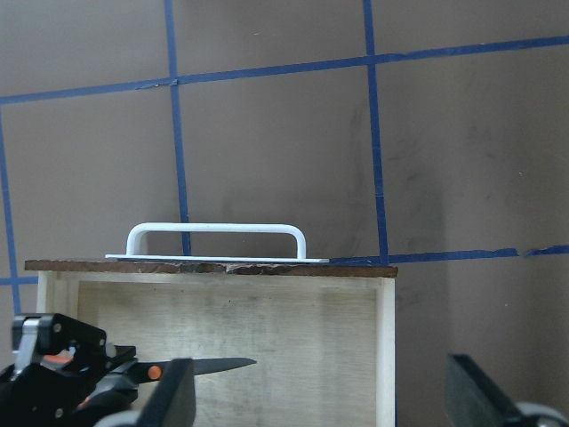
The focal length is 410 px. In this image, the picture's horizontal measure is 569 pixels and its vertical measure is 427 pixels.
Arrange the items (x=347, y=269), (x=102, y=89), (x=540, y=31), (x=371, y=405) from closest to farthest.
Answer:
(x=347, y=269), (x=371, y=405), (x=540, y=31), (x=102, y=89)

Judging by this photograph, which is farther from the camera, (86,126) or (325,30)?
(86,126)

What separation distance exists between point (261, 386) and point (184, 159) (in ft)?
0.923

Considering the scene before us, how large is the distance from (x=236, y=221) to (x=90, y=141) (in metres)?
0.215

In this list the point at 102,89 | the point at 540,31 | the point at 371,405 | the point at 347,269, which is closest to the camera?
the point at 347,269

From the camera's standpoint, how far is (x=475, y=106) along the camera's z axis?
0.475 metres

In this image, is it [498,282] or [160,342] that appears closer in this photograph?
[160,342]

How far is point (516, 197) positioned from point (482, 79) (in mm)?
142

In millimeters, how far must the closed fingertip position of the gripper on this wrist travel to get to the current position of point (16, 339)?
196

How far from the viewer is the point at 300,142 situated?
497mm

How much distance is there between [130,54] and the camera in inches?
20.26

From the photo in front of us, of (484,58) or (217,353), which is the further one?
(484,58)

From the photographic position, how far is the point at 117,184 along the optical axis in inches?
20.57

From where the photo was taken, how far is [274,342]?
15.41 inches

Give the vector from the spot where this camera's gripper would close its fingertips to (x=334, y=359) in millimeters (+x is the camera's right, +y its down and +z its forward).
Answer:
(32, 79, 225)

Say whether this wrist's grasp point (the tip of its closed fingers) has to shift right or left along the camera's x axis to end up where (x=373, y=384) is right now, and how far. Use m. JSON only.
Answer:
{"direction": "right", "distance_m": 0.068}

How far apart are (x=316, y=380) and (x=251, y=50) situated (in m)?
0.379

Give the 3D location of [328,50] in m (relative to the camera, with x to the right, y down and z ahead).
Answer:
(0.046, -0.191, 0.490)

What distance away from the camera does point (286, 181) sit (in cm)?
50.1

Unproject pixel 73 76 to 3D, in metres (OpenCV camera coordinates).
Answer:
(-0.276, -0.172, 0.523)

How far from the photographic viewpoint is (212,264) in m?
0.349

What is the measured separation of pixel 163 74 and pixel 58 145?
16.6 centimetres

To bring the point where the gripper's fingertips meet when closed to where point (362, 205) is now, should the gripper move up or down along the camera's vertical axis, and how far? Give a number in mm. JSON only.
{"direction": "up", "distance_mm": 66}

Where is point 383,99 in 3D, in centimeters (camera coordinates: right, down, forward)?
(11.1, -13.2, 48.5)

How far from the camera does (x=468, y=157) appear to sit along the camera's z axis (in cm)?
47.8

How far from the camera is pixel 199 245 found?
0.515 metres

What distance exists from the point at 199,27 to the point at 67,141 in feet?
0.734
